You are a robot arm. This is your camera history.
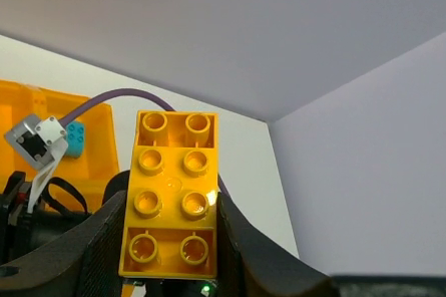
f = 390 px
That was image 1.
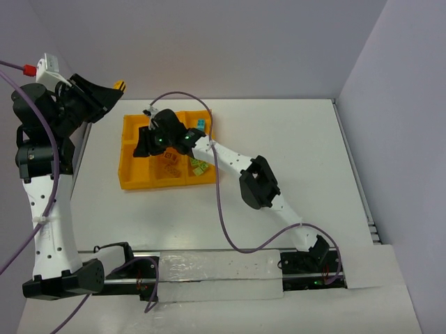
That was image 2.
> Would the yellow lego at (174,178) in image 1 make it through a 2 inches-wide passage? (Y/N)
Y
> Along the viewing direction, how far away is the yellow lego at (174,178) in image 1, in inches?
5.4 inches
